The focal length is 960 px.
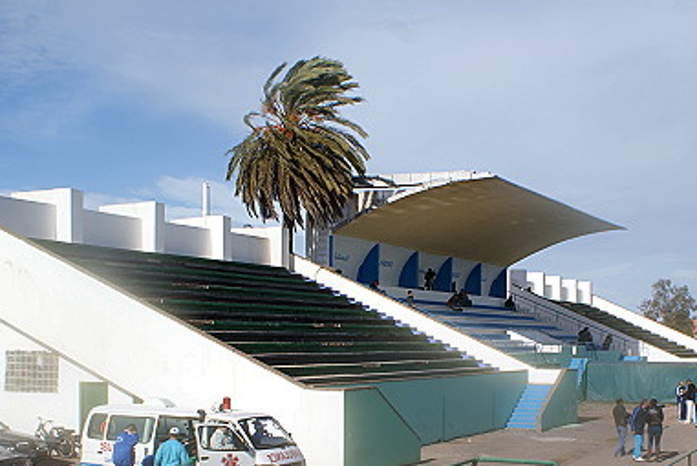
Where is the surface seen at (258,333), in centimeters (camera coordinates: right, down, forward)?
(-257, 290, 2783)

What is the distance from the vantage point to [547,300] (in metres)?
66.9

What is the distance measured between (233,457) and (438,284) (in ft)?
132

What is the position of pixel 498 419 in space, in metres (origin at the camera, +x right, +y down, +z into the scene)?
(5.01, 6.23, 31.77)

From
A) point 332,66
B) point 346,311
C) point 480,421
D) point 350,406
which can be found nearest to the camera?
point 350,406

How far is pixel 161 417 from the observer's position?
18.8m

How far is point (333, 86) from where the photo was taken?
43042 mm

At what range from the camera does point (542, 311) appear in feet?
214

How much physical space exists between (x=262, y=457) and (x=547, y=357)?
974 inches

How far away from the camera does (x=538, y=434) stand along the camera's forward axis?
30369mm

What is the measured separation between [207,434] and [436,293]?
3685 centimetres

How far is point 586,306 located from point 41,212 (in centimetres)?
5339

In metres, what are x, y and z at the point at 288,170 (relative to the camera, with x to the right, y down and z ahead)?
(-2.53, -2.63, 40.75)

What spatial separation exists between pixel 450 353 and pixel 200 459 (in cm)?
1870

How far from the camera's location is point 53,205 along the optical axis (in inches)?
1227

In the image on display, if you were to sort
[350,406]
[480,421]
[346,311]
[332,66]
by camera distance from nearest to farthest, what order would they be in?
[350,406] < [480,421] < [346,311] < [332,66]

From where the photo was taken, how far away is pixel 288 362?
85.9ft

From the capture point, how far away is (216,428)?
18.5m

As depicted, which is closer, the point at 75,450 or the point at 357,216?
the point at 75,450

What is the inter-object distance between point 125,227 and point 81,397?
9882 mm

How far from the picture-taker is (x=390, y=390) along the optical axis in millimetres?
25539

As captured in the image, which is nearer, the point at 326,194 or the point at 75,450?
the point at 75,450
